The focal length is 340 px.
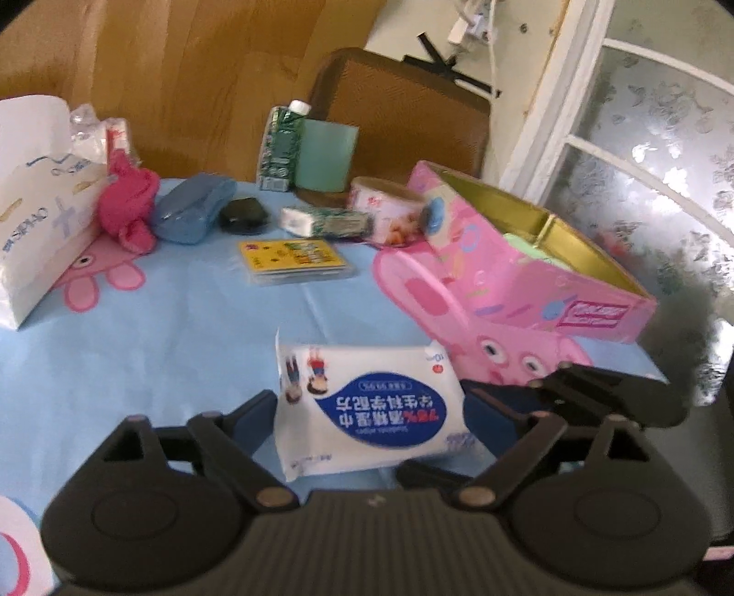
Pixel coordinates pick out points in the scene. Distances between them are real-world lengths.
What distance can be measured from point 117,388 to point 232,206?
221 millimetres

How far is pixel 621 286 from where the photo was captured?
420mm

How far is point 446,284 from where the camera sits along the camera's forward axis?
1.049 ft

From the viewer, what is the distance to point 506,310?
0.950 ft

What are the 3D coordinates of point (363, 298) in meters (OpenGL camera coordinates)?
(-0.010, 0.012, -0.259)

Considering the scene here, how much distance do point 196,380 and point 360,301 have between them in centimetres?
13.6

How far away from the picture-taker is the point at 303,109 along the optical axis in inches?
15.64

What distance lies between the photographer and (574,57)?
49.3 cm

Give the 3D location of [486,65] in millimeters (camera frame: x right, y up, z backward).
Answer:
(209, 473, -496)

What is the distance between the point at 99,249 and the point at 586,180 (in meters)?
0.786

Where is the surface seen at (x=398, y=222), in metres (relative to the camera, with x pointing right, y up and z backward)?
(0.024, 0.096, -0.346)

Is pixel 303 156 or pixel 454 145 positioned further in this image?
pixel 454 145

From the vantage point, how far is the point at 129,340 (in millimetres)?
154

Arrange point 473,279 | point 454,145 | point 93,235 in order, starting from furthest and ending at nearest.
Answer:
point 454,145
point 473,279
point 93,235

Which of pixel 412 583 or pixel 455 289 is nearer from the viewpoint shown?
pixel 412 583

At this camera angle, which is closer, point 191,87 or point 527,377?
point 527,377

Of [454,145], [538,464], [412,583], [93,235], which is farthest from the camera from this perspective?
[454,145]

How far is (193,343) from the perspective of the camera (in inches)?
6.76

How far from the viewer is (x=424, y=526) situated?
50 millimetres

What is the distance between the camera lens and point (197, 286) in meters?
0.211

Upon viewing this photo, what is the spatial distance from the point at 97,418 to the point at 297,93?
1.610ft

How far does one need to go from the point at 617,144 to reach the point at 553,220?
0.230 meters

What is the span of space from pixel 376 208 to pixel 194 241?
0.592 ft
